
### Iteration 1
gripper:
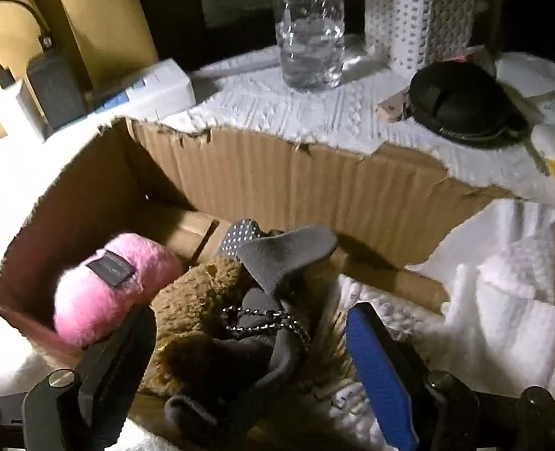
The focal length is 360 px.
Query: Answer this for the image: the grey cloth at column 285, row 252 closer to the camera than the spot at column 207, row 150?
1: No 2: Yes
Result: 2

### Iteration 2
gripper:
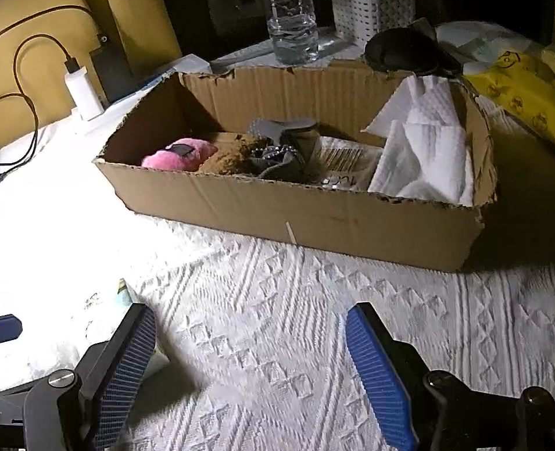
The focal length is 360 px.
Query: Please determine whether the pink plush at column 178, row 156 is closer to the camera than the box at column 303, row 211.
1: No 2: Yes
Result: 1
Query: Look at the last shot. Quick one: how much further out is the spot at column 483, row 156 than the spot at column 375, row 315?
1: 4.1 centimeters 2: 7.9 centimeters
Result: 2
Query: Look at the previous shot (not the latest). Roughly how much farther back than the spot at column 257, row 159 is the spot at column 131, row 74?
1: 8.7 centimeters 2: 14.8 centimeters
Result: 2
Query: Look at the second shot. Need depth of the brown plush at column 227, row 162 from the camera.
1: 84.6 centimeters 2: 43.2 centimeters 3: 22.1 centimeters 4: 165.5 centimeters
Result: 3
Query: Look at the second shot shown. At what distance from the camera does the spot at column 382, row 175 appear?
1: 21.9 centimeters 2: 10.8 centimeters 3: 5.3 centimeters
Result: 1
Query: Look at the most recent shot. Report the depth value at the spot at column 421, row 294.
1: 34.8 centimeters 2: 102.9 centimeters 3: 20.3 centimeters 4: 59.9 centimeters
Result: 3
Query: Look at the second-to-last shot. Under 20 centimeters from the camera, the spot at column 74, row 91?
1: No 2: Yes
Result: 1
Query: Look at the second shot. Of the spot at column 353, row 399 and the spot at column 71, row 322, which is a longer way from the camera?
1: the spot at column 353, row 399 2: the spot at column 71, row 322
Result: 2
